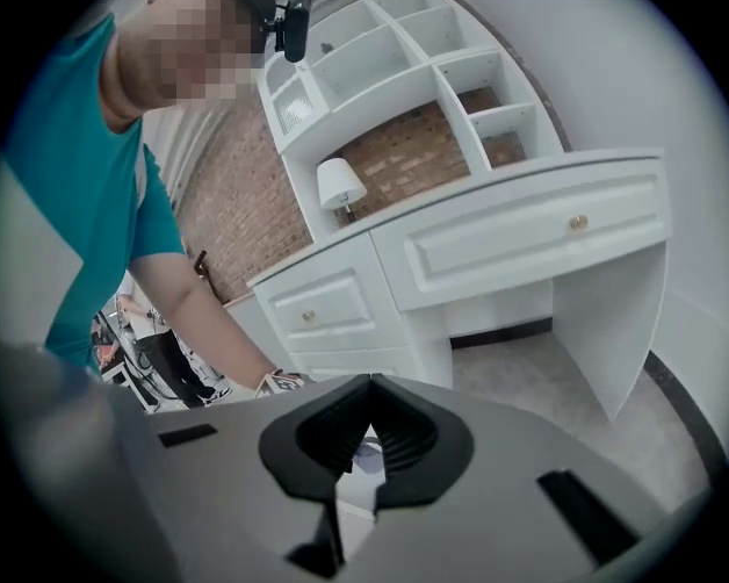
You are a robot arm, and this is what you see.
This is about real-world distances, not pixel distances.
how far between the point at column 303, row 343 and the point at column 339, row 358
107 millimetres
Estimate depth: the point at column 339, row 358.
395 millimetres
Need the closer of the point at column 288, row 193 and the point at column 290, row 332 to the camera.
The point at column 290, row 332
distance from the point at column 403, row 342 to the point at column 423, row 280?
122 millimetres
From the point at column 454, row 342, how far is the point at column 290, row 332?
819 millimetres
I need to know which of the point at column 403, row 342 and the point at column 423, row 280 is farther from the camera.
The point at column 403, row 342
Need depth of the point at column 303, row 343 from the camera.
430 millimetres
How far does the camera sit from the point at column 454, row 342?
867 millimetres
